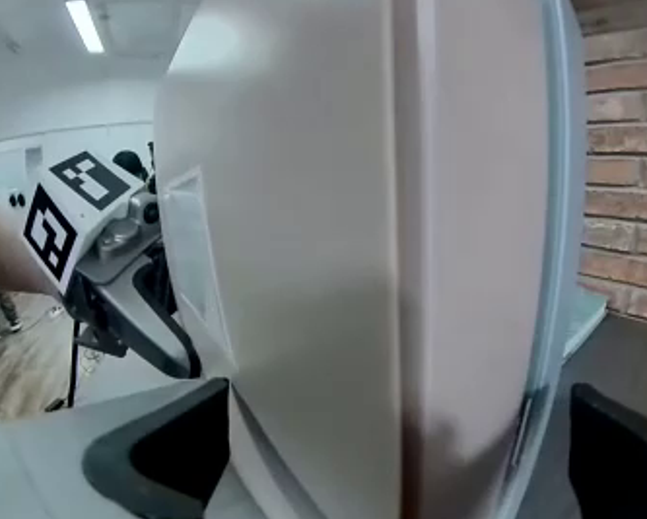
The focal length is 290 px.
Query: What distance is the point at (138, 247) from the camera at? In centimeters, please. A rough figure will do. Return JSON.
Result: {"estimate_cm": 22}
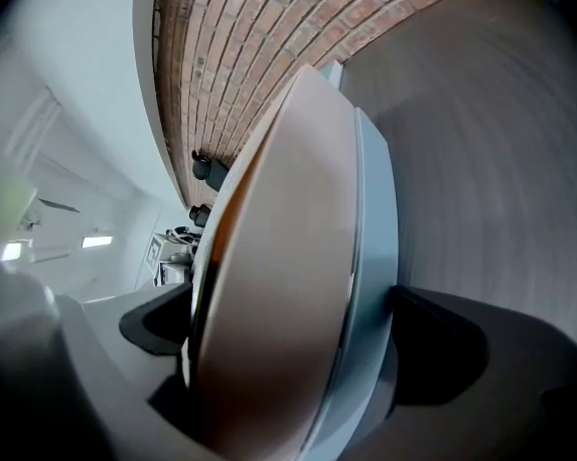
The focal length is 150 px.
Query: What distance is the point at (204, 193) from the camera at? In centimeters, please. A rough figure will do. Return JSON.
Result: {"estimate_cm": 215}
